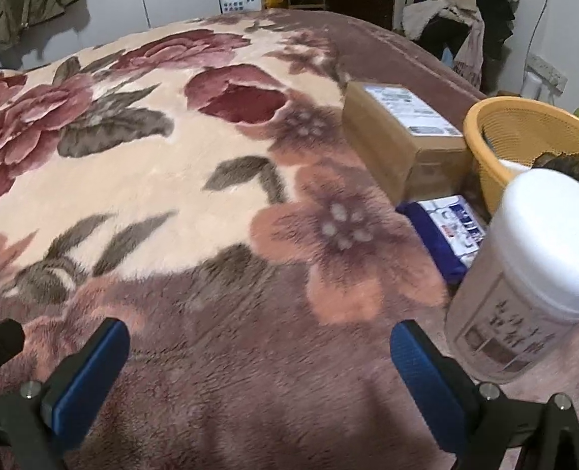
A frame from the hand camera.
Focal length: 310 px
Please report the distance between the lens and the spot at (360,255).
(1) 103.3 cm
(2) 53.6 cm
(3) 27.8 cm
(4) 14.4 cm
(3)
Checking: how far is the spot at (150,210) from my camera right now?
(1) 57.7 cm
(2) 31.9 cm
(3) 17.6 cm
(2)
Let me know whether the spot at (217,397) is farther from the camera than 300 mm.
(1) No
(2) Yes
(1)
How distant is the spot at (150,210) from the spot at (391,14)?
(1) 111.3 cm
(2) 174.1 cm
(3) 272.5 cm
(3)
